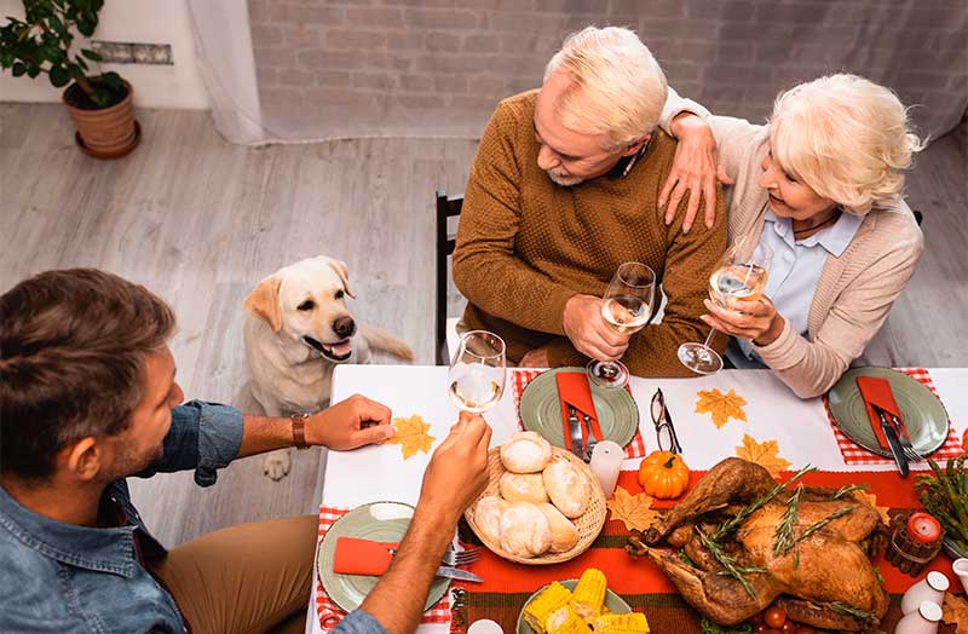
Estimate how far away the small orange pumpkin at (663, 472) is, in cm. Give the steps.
Edges: (637, 476), (690, 476)
Physical size ≈ 10.6 cm
Apparent size = 690 - 637 = 53 px
Focal length ≈ 850 px
Depth = focal length × physical size / apparent size = 850 × 10.6 / 53 = 170.0 cm
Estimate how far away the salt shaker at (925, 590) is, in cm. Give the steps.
Edges: (901, 613), (947, 578)
Physical size ≈ 10.1 cm
Apparent size = √((947 - 901)² + (613 - 578)²) = 58 px
Depth = focal length × physical size / apparent size = 850 × 10.1 / 58 = 148.0 cm
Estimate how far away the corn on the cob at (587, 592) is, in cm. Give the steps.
Edges: (589, 568), (589, 616)
Physical size ≈ 8.4 cm
Apparent size = 616 - 568 = 48 px
Depth = focal length × physical size / apparent size = 850 × 8.4 / 48 = 148.8 cm
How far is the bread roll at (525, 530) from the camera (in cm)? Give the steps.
Edges: (525, 501), (525, 558)
Physical size ≈ 10.2 cm
Apparent size = 558 - 501 = 57 px
Depth = focal length × physical size / apparent size = 850 × 10.2 / 57 = 152.1 cm
